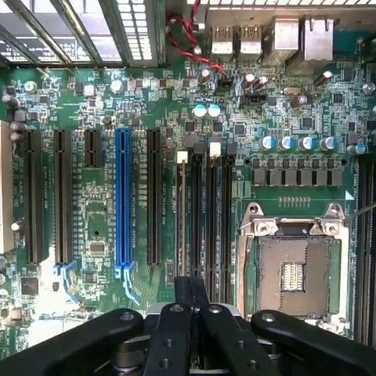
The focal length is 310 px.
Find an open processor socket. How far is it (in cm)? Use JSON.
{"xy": [294, 270], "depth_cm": 21.1}
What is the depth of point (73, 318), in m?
0.215
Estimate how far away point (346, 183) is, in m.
0.209
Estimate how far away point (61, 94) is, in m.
0.209
